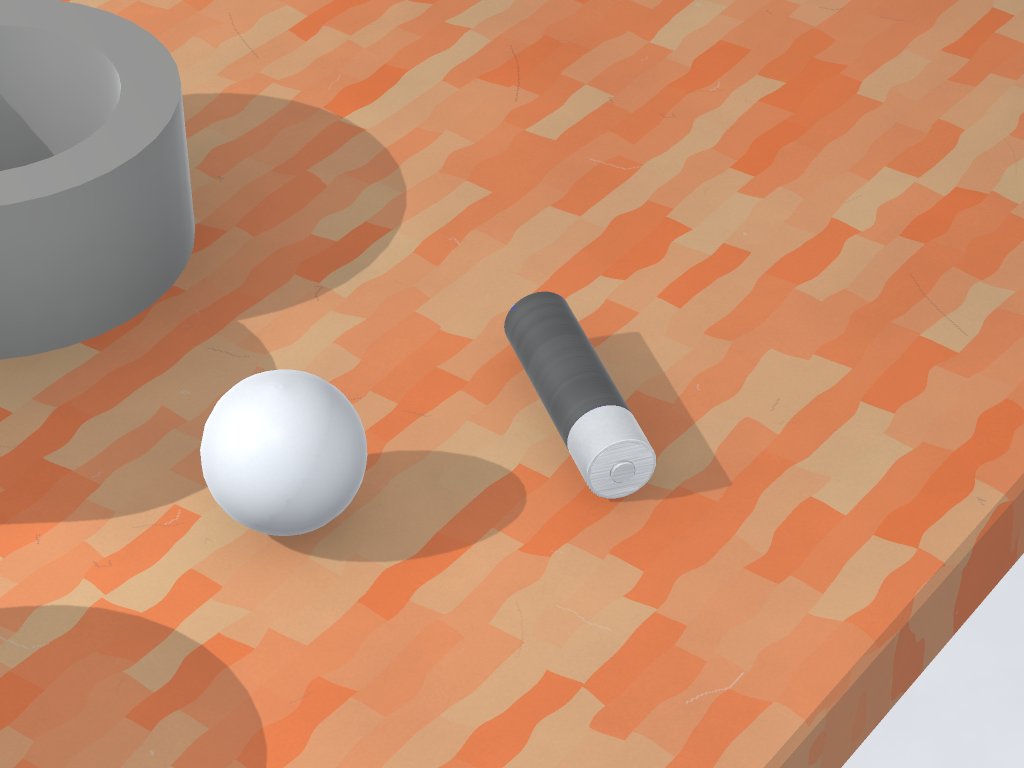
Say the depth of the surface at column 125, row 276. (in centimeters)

68.8

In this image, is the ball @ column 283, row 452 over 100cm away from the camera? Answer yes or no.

no

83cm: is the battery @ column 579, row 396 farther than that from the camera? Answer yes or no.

no

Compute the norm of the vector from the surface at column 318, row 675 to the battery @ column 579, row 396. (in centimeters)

10.2

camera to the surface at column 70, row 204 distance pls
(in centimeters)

66.4

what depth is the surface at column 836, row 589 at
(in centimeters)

61.1

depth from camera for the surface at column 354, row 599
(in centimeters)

61.0

